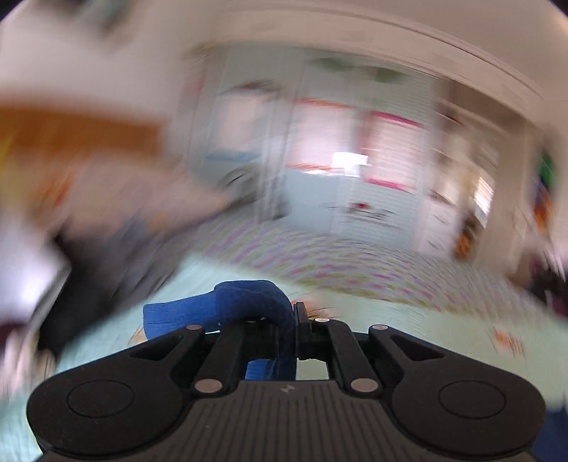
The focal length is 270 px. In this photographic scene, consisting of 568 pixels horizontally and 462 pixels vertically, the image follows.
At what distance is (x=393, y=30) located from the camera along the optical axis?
66.11 inches

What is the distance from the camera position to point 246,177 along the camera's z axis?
2246 mm

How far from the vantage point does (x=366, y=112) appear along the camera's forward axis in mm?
1970

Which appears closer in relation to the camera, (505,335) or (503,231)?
(505,335)

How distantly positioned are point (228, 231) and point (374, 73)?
188.5cm

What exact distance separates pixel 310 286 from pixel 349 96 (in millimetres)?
1906

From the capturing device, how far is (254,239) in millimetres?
1049

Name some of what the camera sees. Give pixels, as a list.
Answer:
- sleeve (220, 306)

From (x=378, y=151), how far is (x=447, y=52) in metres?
1.315

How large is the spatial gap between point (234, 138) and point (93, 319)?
2135 millimetres

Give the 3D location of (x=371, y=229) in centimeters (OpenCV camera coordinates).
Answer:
(71.6, -12.7, 221.0)

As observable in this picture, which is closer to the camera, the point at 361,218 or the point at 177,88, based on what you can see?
the point at 177,88

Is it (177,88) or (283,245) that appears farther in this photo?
(177,88)

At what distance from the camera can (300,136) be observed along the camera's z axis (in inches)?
82.81

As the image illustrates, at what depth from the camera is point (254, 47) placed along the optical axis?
1913 mm

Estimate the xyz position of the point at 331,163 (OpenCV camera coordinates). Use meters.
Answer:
(0.365, -0.672, 2.127)

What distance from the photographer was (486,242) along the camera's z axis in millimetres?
2457

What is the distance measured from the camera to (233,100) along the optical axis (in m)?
2.077
